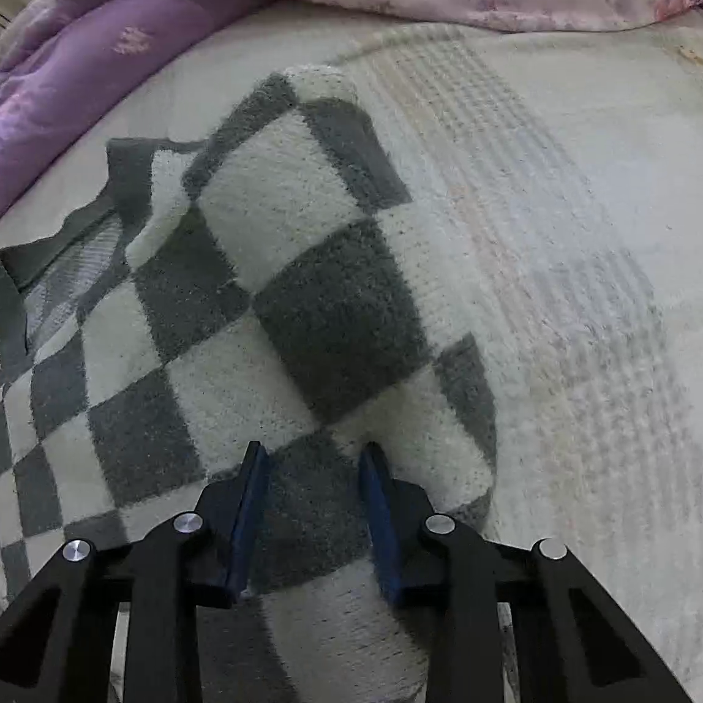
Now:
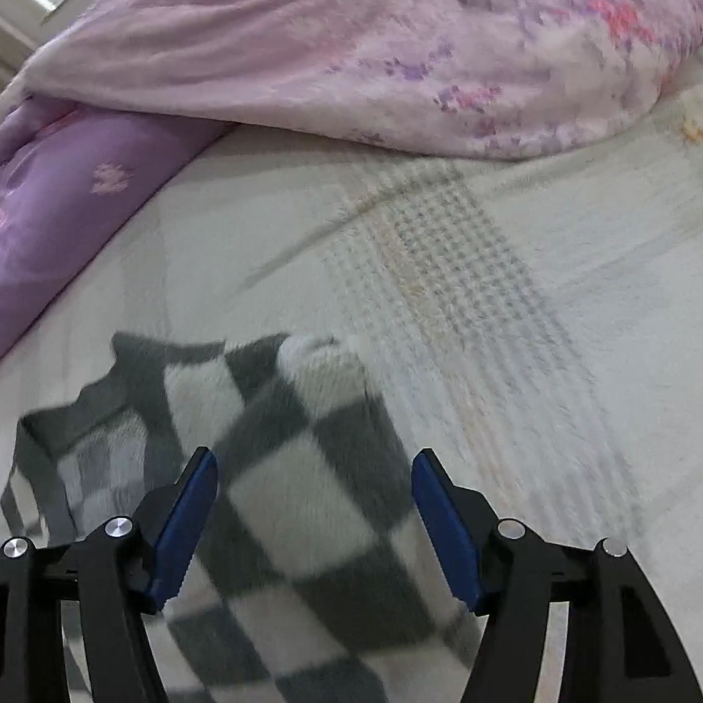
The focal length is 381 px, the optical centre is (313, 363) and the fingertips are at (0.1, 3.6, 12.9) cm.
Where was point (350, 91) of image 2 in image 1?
out of view
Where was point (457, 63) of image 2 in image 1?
out of view
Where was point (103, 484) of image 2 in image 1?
[65, 298]
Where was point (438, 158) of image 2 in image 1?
[441, 23]
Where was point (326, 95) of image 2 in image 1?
out of view
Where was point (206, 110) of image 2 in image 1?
out of view
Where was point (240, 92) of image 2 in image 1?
out of view
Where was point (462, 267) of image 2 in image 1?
[456, 89]
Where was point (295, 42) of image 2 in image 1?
out of view
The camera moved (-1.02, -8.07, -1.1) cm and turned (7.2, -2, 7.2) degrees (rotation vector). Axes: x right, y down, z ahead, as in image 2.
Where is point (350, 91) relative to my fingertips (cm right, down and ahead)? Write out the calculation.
Same point in image 1: out of view, so can't triangulate
Depth: about 19.0 cm
Right of the camera: about 2.3 cm
Down from the camera: about -16.8 cm
From the fingertips = (right, down, depth) - fingertips = (2.3, -16.8, 19.0) - (0.1, 3.6, 12.9) = (2.2, -20.4, 6.1) cm
Between the fingers? no
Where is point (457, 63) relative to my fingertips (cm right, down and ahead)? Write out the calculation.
Same point in image 1: out of view, so can't triangulate
Depth: about 15.3 cm
Right of the camera: about 8.2 cm
Down from the camera: about -17.0 cm
From the fingertips = (right, down, depth) - fingertips = (8.2, -17.0, 15.3) - (0.1, 3.6, 12.9) = (8.1, -20.6, 2.4) cm
Between the fingers? no
